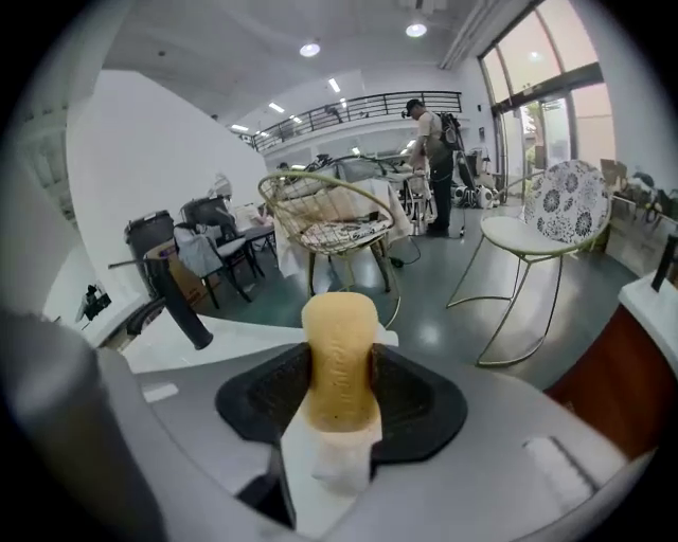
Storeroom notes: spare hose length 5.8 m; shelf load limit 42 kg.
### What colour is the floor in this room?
The floor is a grey-green colour.

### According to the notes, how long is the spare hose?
5.8 m

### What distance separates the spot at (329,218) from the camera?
0.82 metres

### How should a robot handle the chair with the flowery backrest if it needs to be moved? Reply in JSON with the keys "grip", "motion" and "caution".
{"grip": "hold the thin metal frame firmly", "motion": "lift it slightly and move it slowly, keeping it upright", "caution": "avoid scratching or snagging the patterned backrest"}

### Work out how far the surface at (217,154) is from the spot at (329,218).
3.48 metres

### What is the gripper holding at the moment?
A yellowish-tan block-like object with rounded edges.

